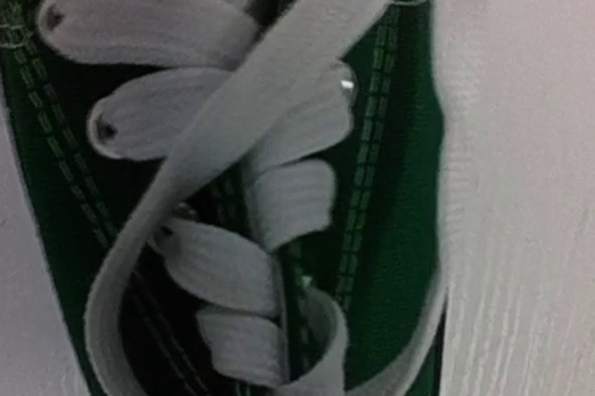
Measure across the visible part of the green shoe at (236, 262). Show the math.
Real size ≈ 9.6 cm
Endpoints: (48, 264), (437, 260)
Size in the image = sqrt((437 - 48)^2 + (264 - 260)^2) = 389 px
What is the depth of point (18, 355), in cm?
12.6
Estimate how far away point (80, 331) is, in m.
0.126
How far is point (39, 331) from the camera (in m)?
0.125
